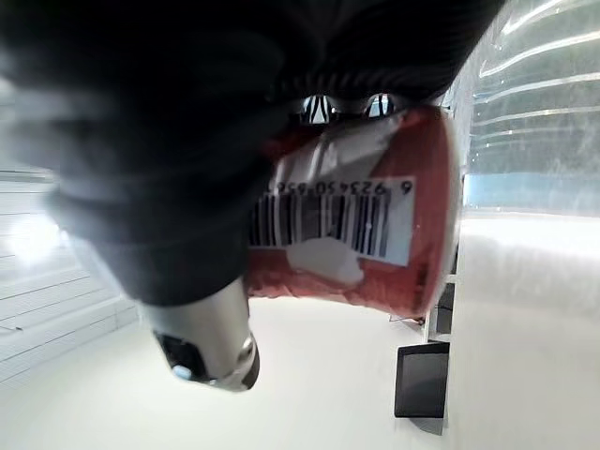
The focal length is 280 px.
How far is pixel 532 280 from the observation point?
0.236 metres

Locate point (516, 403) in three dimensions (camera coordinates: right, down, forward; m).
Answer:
(0.191, 0.143, 0.237)

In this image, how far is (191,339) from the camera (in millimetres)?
79

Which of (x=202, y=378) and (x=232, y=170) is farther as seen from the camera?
(x=202, y=378)

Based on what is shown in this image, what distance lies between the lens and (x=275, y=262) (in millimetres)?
89

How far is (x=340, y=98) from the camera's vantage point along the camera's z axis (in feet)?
0.275

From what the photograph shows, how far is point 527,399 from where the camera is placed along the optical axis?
0.733 feet

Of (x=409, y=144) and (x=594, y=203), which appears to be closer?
(x=409, y=144)

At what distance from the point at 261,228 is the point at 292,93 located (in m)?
0.039

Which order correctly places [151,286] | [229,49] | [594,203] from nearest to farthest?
1. [229,49]
2. [151,286]
3. [594,203]

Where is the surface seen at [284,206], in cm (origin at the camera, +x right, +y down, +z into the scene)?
(-0.2, -0.9, 8.5)

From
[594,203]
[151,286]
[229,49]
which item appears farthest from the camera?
[594,203]

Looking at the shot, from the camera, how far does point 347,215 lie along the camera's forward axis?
81mm

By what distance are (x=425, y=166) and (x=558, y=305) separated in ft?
0.718

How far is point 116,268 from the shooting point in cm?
6.5

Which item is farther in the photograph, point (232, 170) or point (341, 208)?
point (341, 208)

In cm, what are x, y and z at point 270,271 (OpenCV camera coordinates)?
(-0.7, 1.1, 9.0)

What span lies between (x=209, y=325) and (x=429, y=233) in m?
0.065

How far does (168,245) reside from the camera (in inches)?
2.41

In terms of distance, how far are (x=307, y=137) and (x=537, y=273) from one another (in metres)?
0.251

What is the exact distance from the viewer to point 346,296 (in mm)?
86

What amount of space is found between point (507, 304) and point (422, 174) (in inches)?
10.61

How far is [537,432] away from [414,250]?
0.243 meters
